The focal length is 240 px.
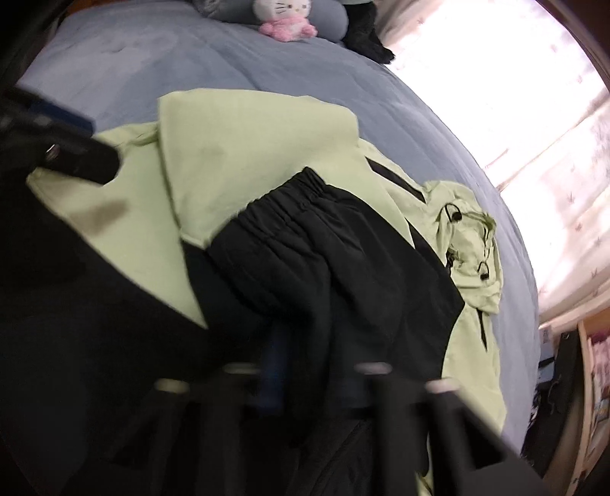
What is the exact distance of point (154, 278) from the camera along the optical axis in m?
0.101

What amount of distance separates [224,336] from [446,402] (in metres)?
0.103

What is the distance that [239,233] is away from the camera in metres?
0.122

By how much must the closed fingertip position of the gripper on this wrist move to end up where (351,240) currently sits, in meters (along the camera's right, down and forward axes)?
(0.029, -0.051, 0.025)

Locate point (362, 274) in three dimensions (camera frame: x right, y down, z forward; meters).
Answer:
(0.036, 0.008, 0.145)

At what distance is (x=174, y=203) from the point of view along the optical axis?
0.391ft

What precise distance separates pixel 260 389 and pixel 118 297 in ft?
0.267

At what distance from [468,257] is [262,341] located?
34.0 centimetres

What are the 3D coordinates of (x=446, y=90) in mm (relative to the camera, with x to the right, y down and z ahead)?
(710, -867, 779)

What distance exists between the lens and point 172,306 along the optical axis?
0.102m

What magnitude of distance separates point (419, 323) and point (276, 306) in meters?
0.146

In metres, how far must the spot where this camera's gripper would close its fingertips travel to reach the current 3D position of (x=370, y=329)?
0.039

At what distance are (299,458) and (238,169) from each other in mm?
182

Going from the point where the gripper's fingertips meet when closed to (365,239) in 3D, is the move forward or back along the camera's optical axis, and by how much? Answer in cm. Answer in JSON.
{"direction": "forward", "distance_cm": 3.5}

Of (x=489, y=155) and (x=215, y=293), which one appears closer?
(x=215, y=293)

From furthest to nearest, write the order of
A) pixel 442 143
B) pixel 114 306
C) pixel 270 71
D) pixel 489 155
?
pixel 489 155
pixel 442 143
pixel 270 71
pixel 114 306

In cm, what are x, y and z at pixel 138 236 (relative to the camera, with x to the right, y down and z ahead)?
(-9.1, -1.4, 10.3)

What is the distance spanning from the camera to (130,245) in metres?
0.099

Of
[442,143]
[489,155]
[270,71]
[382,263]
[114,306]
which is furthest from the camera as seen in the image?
[489,155]

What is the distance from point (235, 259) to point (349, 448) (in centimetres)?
13.6

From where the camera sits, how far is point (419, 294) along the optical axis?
7.72 inches

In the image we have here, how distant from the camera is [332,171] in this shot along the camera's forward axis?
0.199 meters

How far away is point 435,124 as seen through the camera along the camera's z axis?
0.674 meters

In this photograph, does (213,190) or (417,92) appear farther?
(417,92)

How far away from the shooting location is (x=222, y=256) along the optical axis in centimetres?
11.5

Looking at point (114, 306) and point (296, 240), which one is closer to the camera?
point (114, 306)

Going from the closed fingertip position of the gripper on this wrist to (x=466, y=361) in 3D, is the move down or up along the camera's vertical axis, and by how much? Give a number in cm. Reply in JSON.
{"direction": "down", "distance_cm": 8.9}
